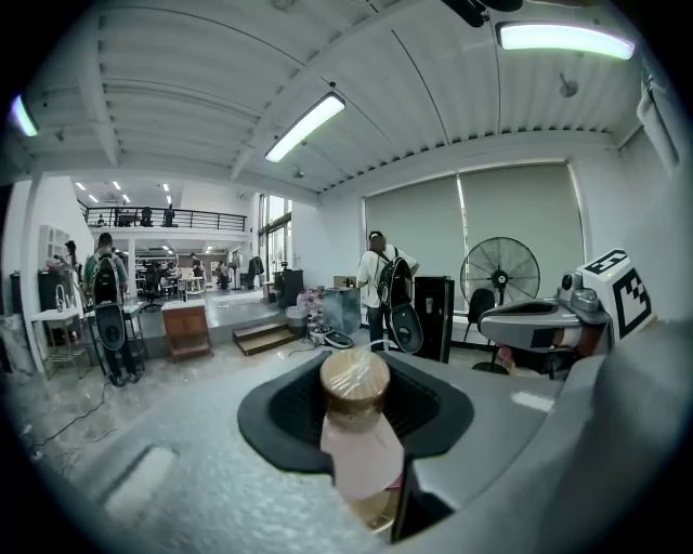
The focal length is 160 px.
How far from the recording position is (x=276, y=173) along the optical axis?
2440 mm

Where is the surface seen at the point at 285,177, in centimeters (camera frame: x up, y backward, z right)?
(175.2, -261.6, -115.8)

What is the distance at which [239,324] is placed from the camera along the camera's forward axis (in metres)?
2.364

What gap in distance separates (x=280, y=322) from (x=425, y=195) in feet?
10.698

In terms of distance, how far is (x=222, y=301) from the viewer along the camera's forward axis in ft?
12.693

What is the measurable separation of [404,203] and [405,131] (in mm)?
1156

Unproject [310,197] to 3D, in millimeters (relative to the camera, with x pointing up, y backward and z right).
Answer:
(1664, -3304, -840)

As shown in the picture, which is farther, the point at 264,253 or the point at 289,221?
the point at 264,253

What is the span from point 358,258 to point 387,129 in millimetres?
2056

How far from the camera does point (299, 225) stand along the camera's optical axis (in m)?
4.065

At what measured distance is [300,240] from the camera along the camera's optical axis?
4.071 m

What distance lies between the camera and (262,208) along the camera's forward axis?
6.048 metres

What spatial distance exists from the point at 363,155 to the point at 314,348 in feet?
9.602

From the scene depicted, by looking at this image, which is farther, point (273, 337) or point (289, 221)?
point (289, 221)

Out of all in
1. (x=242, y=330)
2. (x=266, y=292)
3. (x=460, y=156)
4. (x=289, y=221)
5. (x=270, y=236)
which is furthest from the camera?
(x=270, y=236)

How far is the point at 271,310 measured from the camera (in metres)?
3.241

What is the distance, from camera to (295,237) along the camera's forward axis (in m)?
4.204
